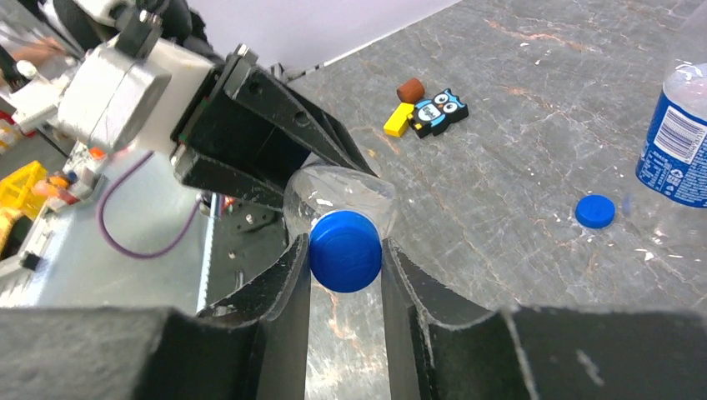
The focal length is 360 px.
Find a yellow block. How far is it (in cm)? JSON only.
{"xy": [396, 125], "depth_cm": 48.4}
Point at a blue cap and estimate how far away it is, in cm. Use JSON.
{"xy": [344, 241], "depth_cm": 13.7}
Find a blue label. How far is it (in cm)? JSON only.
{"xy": [671, 168], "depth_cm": 23.6}
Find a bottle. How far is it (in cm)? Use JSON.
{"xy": [666, 199], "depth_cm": 25.6}
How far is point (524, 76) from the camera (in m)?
0.464
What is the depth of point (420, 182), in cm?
43.0
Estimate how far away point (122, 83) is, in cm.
14.9
